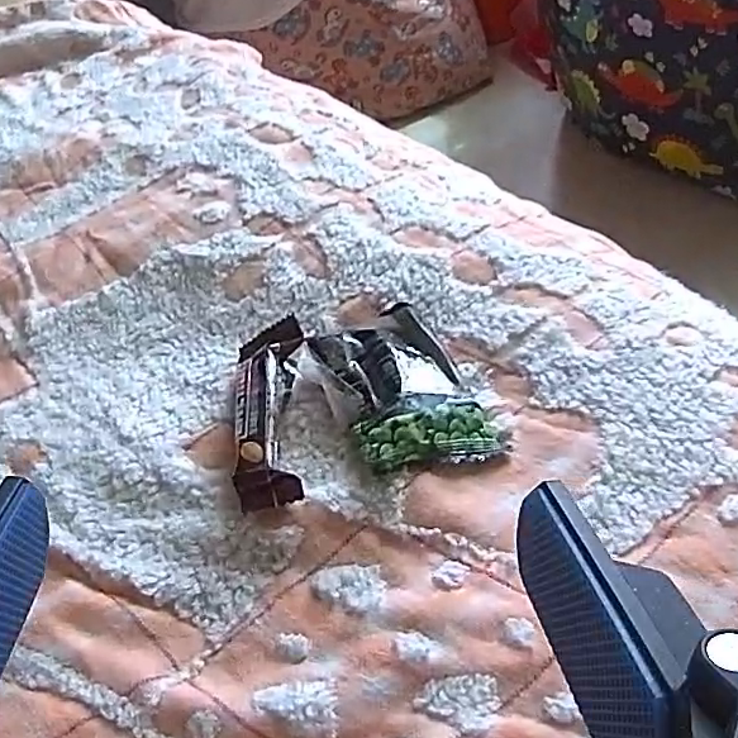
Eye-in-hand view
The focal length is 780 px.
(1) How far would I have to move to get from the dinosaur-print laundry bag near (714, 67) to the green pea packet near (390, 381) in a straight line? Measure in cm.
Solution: 91.0
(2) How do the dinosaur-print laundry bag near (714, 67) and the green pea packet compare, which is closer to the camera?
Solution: green pea packet
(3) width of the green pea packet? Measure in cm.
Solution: 4.3
